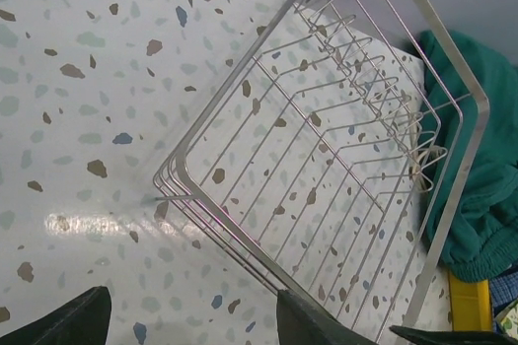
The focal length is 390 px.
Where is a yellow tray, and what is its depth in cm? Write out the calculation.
Location: (471, 309)
Edge pixels: (451, 302), (489, 300)
Size in the image = √((489 - 451)² + (302 - 300)²) = 38 px
True size ≈ 5.9 cm
Depth = focal length × true size / size in the image = 390 × 5.9 / 38 = 60.6 cm
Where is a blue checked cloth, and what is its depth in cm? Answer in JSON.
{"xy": [506, 287], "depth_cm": 60.1}
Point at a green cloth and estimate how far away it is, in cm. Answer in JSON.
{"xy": [484, 241], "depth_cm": 59.6}
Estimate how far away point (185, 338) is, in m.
0.389
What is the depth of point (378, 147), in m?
0.569
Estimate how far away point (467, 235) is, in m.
0.564
